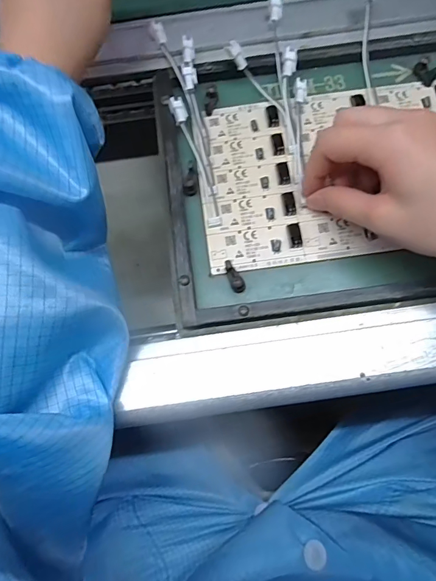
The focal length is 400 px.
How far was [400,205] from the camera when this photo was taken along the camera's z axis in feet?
0.695

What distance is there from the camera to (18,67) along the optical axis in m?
0.193

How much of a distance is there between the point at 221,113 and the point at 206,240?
0.337 ft

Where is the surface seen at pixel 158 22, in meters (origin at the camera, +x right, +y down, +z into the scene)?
(-0.045, -0.205, 0.303)

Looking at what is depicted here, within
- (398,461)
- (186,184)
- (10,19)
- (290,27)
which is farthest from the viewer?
(398,461)

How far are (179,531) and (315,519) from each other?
16.5cm

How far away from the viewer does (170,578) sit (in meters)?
0.405

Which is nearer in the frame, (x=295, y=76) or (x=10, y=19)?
(x=10, y=19)

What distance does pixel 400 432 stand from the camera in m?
0.481

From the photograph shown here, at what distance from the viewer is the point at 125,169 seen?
41.2cm

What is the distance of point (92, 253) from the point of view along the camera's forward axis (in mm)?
274

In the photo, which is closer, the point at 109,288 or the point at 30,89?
the point at 30,89

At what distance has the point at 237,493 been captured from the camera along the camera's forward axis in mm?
438

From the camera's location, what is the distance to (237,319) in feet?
0.839

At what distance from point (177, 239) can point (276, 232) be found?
69 millimetres

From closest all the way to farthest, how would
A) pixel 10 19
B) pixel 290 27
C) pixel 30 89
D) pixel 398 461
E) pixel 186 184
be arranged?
pixel 30 89 < pixel 10 19 < pixel 186 184 < pixel 290 27 < pixel 398 461

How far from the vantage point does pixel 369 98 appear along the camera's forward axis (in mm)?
295

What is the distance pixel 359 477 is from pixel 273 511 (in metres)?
0.136

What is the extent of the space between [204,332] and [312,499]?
0.264 m

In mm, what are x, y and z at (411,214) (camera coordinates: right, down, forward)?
(104, -41, 211)

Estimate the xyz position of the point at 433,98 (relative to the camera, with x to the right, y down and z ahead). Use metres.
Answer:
(0.161, -0.143, 0.291)

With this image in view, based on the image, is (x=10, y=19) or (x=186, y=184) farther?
(x=186, y=184)

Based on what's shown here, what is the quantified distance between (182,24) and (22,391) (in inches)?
11.37
